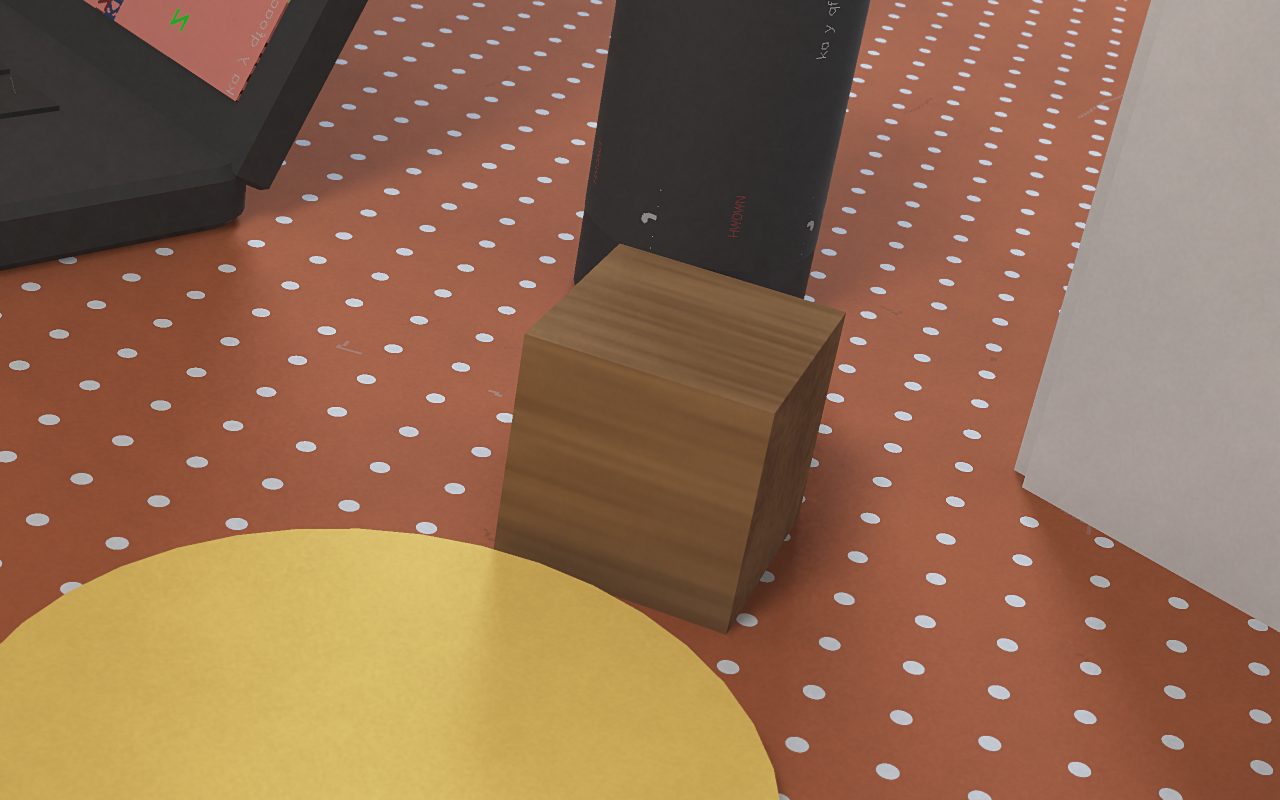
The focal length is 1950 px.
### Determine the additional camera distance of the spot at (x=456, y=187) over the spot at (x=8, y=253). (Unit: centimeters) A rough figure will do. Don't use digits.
Six centimetres

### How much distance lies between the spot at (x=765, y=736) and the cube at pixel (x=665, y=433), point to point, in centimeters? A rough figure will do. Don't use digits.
Four centimetres

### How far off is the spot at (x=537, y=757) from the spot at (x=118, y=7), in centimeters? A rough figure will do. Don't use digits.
Twenty-one centimetres

